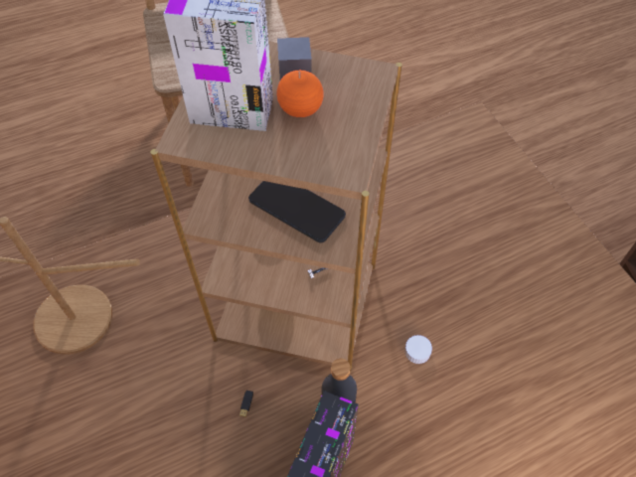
**Let me know the depth of the block at (294, 55).**
86.1 centimeters.

**Compare the depth of the cap at (417, 349) and the phone at (298, 209); which is closer to the camera?**
The phone.

**What is the true 3D distance from the box at (222, 61) to the block at (294, 55)?**
13.9 centimeters.

**By how much does the camera's distance to point (317, 235) exceed its distance to the box at (222, 61)?**
21.0 centimeters.

**Next: point (377, 33) or point (258, 349), which is closer to the camera?**
Point (258, 349).

**how far away is point (294, 349) from the cap at (417, 349)**
24.0 centimeters.

